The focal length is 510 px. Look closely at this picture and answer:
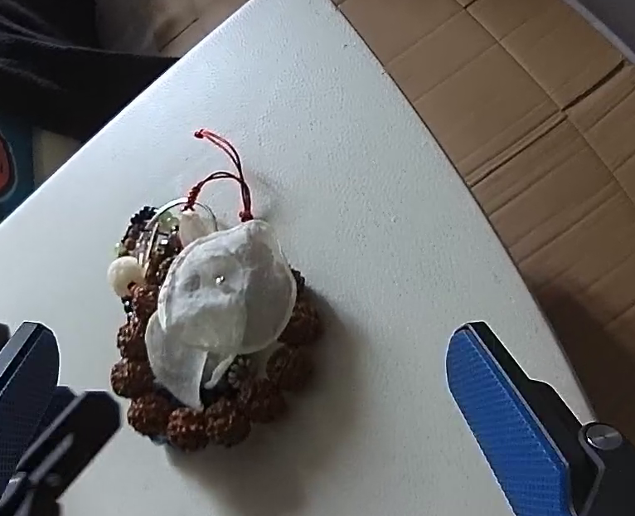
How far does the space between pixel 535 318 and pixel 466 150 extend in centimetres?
51.9

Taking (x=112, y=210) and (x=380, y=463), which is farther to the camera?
(x=112, y=210)

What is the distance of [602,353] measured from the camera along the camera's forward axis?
500 millimetres

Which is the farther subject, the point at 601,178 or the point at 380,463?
the point at 601,178

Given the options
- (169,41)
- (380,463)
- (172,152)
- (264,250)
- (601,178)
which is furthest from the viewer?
(169,41)

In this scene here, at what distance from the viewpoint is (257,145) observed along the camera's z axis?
0.240m

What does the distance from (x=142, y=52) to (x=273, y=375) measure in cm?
107.5

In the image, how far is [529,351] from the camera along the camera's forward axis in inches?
6.20

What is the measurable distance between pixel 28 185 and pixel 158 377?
581 millimetres

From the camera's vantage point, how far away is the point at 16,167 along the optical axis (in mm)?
623

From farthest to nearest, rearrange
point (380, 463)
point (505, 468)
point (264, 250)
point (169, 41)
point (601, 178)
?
point (169, 41) → point (601, 178) → point (264, 250) → point (380, 463) → point (505, 468)

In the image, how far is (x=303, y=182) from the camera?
22.1cm

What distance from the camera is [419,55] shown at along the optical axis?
2.322ft

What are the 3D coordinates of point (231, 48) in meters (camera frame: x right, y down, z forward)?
(-0.047, -0.117, 0.267)

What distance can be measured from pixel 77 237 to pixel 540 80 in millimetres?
592

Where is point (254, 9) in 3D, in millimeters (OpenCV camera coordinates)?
(-34, -142, 267)

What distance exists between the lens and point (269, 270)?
0.190 meters

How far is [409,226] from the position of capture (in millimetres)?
192

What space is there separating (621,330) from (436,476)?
44.7 cm

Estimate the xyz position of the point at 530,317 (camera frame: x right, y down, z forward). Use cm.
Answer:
(7.1, 2.1, 16.0)

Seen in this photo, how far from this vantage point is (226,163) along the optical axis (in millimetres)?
247

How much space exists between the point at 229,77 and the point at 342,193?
10.6 centimetres

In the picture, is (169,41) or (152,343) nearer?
(152,343)
